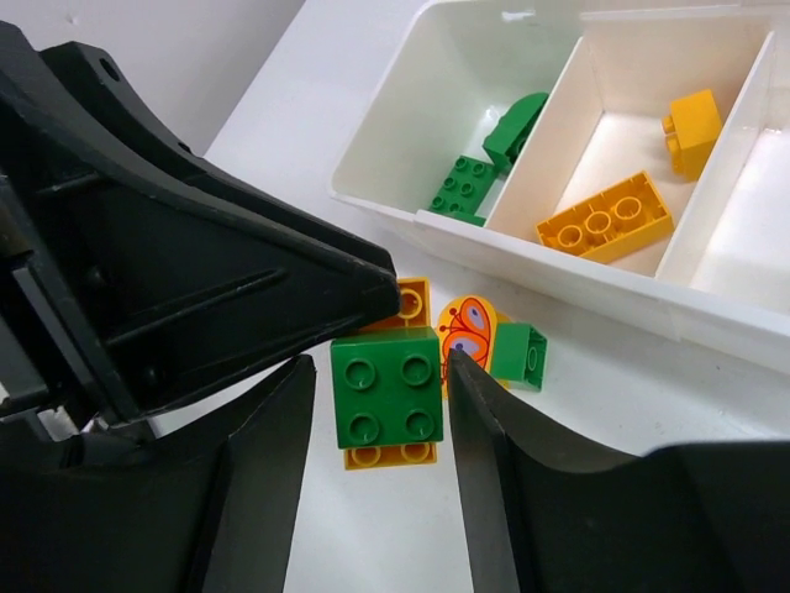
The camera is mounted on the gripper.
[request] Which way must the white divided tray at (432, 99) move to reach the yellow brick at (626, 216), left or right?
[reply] right
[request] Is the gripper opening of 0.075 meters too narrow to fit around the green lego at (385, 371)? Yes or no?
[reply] no
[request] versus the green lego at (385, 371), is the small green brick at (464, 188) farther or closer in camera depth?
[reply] farther
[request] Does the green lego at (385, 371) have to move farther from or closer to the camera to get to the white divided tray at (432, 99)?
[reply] farther
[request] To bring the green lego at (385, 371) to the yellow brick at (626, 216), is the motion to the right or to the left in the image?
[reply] right
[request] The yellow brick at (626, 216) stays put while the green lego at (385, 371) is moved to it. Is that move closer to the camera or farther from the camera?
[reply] farther
